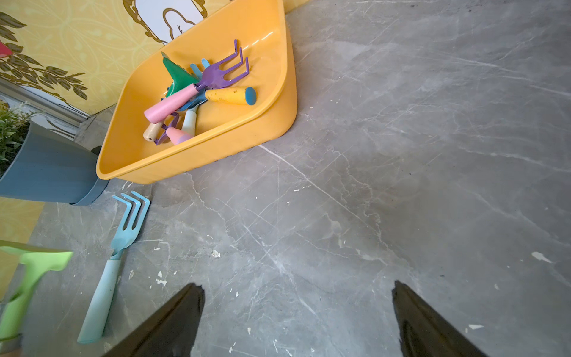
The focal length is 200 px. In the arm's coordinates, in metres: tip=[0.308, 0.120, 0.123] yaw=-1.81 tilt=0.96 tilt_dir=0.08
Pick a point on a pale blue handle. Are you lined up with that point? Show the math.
Pale blue handle: at (98, 311)
Where the gripper would land if it went straight down: (340, 286)
Gap right in the picture ≈ -0.365 m
Gap up in the picture ≈ -0.039 m
Picture right, in the arm's axes = (cos(yaw), sin(yaw)) = (cos(-1.81), sin(-1.81)) = (-0.237, -0.972)
Picture up, in the arm's axes = (-sin(yaw), cos(yaw)) = (0.972, -0.237)
Move = gap right × picture right + gap up × picture up = -0.365 × (-0.237, -0.972) + (-0.039) × (0.972, -0.237) = (0.049, 0.364) m
Target = tip + move = (0.308, 0.120) + (0.049, 0.364) = (0.357, 0.484) m
Length of the move = √(0.049² + 0.364²) = 0.367 m
Lined up (within 0.02 m)? 0.367 ≥ 0.02, so no
